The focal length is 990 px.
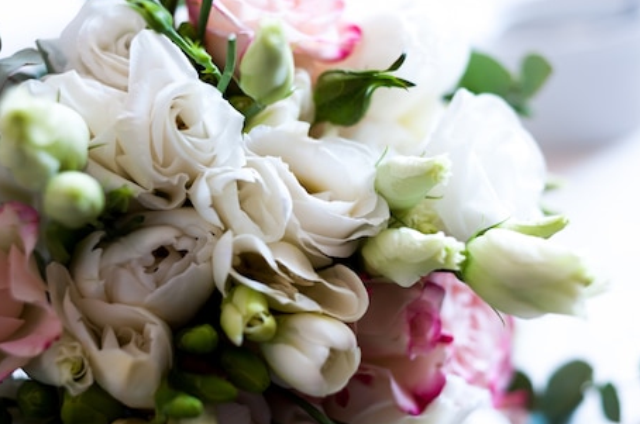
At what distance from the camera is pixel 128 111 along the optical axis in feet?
1.16

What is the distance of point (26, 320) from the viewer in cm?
35

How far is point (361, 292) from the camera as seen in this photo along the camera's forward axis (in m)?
0.37

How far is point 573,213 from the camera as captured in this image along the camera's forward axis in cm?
74

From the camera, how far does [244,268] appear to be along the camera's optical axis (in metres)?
0.36

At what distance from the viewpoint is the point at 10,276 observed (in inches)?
13.6

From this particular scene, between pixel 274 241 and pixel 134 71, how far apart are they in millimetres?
81

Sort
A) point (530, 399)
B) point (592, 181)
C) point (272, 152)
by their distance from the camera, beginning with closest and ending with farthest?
point (272, 152) → point (530, 399) → point (592, 181)

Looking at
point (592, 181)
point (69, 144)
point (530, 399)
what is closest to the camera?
point (69, 144)

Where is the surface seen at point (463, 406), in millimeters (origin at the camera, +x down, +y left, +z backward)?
(81, -60, -412)

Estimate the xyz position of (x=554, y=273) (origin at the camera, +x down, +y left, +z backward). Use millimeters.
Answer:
(21, -80, -335)

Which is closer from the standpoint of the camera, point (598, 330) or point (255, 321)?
point (255, 321)

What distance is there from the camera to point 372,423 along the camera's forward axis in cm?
39

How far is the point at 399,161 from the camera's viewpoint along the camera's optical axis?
14.4 inches

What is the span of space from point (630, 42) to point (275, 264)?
48 centimetres

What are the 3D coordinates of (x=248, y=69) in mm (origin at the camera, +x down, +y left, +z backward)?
(-50, 25, -349)

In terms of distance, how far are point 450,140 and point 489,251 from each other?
7 cm

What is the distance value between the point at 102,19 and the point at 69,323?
0.12 meters

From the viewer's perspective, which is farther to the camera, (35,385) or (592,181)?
(592,181)

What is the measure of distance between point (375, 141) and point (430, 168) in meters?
0.08

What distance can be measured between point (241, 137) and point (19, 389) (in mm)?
127

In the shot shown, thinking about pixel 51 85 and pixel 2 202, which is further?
pixel 2 202

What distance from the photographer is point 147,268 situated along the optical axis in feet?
1.18
